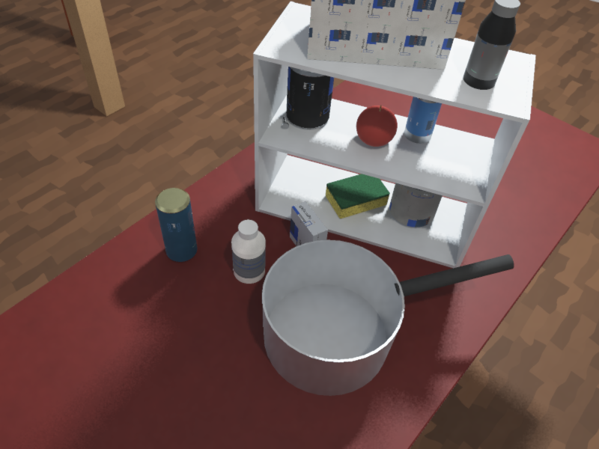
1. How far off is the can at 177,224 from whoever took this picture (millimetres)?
845
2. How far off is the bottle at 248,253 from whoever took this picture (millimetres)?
843
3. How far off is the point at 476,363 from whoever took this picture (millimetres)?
1629
